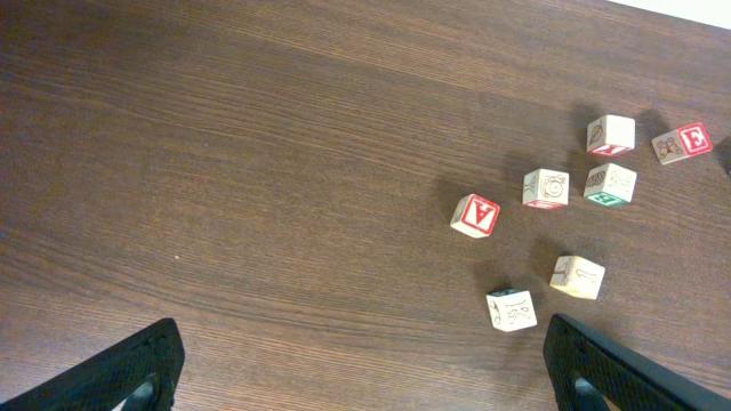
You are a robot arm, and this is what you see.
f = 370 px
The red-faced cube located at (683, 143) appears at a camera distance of thirty-seven centimetres.
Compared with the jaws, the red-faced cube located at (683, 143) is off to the right.
